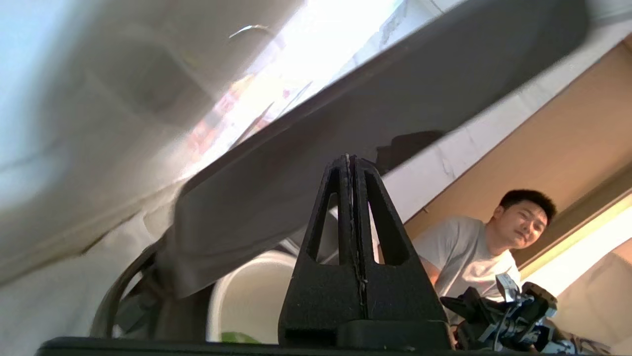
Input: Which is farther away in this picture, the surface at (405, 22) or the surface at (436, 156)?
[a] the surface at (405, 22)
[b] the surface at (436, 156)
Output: b
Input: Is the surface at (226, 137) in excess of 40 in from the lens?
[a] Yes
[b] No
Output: b
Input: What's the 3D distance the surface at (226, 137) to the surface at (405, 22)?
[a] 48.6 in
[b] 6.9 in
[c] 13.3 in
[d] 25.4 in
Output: d
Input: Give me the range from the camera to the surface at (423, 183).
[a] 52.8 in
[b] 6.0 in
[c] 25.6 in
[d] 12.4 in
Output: a
